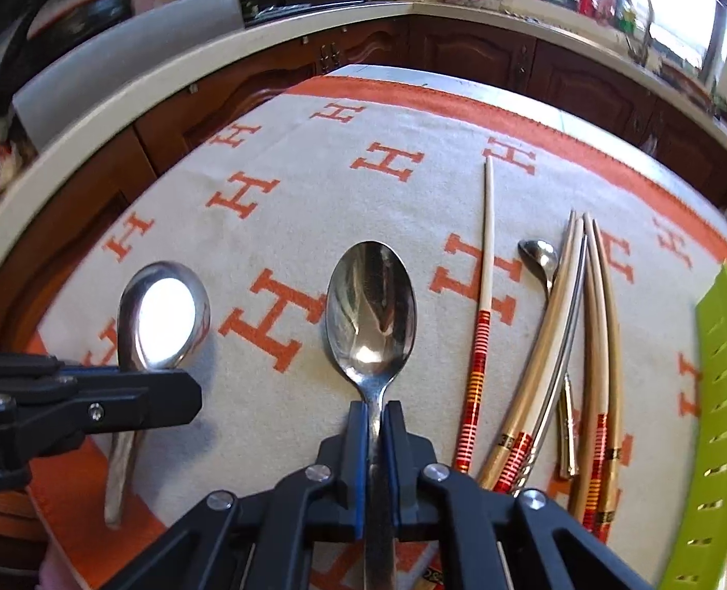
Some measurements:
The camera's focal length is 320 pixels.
Say whether the point at (450, 147) sits closer to the lens than the point at (413, 375) does. Reply YES or NO.
NO
What's the depth to the chopsticks near (544, 344)? Roughly is fine.
131 millimeters
Give me the range from the camera to the point at (448, 331). Roughly is fine.
146 millimeters
how about the point at (573, 392), is it farther than 65 millimeters from the camera
Reply YES or NO.
YES
Distance from camera to the point at (416, 130) minus distance to the point at (550, 414): what is it? Roughly is fine.
143 millimeters
What's the distance from my viewpoint to the point at (140, 168)? Roughly is fine.
292 millimeters
Estimate the distance that separates the chopsticks near (544, 344) and the point at (550, 414). Roughly is fine.
33 millimeters
Now find how far the point at (413, 375) is from the point at (450, 147). Roughly is fine.
199 millimeters
